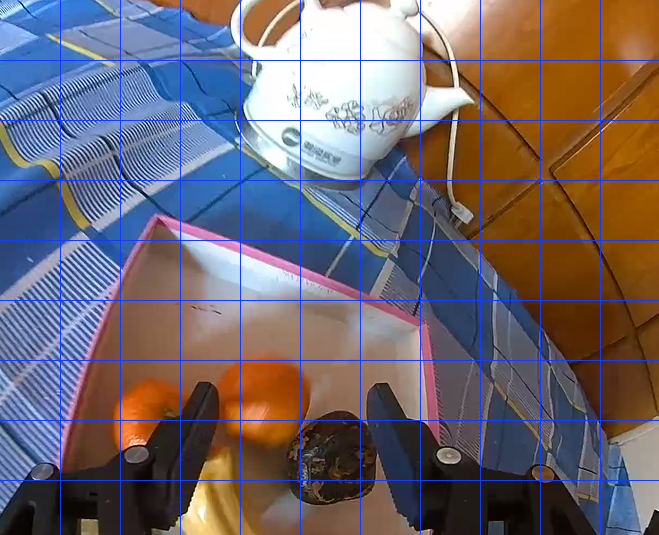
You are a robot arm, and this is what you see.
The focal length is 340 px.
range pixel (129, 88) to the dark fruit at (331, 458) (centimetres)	32
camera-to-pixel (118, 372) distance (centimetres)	12
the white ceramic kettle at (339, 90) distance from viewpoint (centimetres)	24
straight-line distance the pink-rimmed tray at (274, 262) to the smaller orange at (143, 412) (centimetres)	11
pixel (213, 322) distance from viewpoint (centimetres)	17
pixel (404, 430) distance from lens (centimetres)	9
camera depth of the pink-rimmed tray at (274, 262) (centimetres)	18
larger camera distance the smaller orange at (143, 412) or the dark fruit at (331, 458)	dark fruit
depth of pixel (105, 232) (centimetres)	16
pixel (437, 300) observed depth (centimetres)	31
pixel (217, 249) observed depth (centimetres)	17
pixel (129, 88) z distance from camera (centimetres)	23
